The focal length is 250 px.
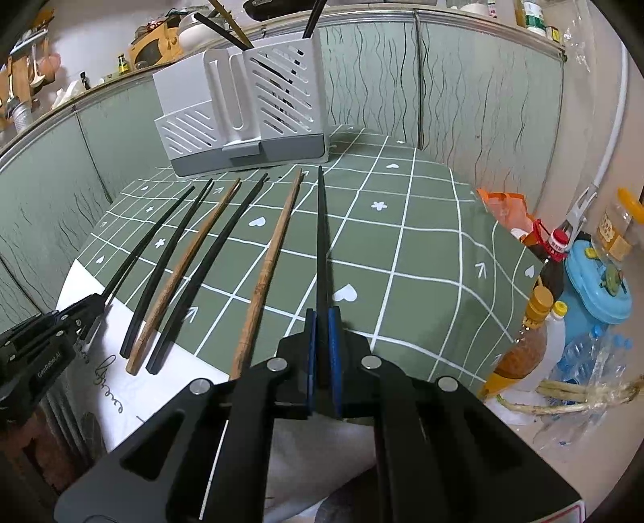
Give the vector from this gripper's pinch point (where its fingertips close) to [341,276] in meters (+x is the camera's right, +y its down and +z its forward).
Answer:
(0.013, -0.023, 0.034)

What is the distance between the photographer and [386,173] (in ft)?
0.874

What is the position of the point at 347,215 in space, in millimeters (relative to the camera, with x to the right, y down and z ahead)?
(24, -36, 211)

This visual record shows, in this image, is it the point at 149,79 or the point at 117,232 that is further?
the point at 149,79

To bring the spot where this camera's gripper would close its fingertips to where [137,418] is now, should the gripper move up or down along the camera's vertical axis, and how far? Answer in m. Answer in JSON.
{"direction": "down", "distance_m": 0.059}

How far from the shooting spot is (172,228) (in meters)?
0.233

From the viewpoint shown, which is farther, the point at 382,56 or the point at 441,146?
the point at 441,146

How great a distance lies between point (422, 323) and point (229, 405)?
0.110 m

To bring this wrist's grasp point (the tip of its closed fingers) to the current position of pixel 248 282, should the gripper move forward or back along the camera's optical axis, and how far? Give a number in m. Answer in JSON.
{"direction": "forward", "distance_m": 0.040}

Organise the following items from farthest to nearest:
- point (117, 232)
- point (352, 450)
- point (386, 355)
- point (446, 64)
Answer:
point (446, 64), point (117, 232), point (386, 355), point (352, 450)

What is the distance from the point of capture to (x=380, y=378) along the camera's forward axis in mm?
72

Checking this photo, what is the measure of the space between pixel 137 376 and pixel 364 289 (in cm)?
16.5

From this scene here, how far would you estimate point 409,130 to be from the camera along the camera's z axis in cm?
60.3

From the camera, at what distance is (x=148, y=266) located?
0.194 m

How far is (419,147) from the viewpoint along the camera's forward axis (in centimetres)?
62.4

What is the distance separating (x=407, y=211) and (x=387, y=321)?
111mm

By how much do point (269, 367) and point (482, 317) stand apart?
0.158 meters

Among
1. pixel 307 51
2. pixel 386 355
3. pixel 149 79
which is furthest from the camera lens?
pixel 149 79

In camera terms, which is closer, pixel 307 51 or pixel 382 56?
pixel 307 51

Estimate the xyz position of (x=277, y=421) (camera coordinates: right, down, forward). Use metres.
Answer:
(-0.020, 0.080, 0.100)

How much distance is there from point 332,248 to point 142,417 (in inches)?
6.97

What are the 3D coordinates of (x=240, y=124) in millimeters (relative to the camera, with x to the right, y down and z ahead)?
(-102, -170, 274)

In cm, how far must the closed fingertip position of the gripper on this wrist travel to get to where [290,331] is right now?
2.1

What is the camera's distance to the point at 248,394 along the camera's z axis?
2.51 inches

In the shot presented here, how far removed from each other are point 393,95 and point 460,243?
0.585m

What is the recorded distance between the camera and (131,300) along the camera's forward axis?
0.543 feet

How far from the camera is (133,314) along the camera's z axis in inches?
5.94
